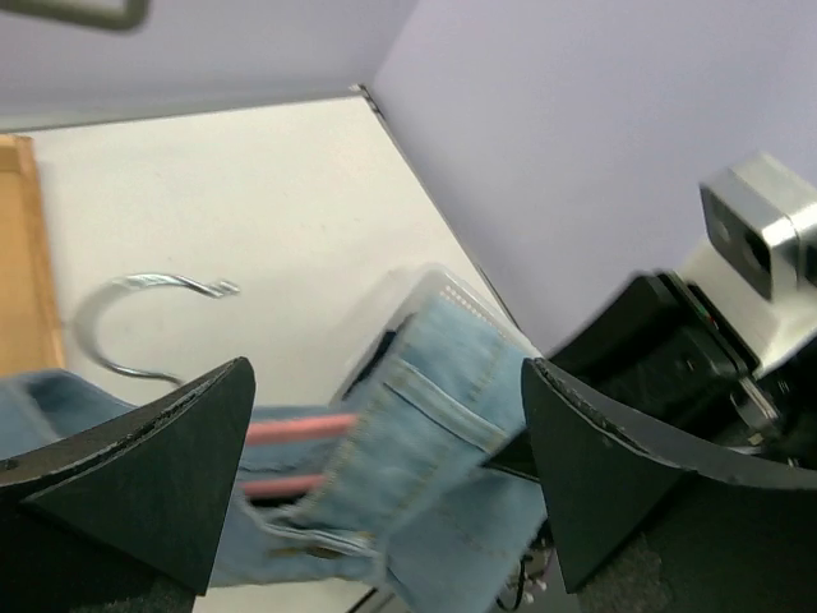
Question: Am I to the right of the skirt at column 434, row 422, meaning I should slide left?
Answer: No

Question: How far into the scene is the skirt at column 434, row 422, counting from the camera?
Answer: The skirt at column 434, row 422 sits about 21.4 centimetres away.

